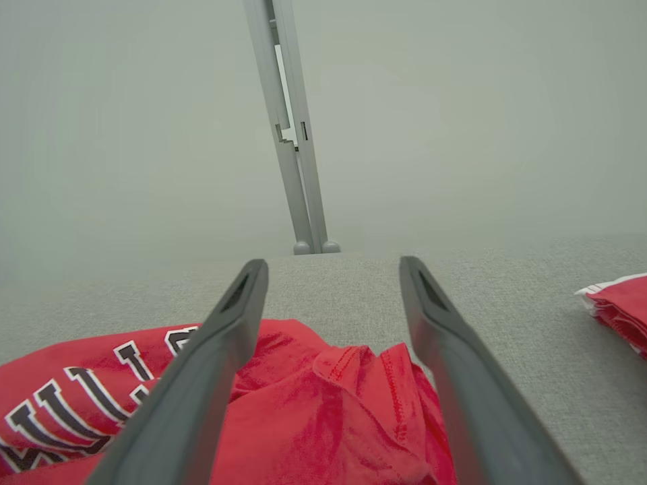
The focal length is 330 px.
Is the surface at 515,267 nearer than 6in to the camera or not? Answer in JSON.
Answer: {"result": false}
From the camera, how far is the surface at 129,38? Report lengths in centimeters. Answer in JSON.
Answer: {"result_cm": 62.0}
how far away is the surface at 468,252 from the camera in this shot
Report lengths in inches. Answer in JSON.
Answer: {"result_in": 15.9}
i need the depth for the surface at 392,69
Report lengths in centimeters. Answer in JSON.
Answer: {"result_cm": 58.1}
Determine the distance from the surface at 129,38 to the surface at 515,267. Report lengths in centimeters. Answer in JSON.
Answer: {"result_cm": 76.5}
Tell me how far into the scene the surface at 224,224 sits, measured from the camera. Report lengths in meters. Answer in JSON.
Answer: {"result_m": 0.782}
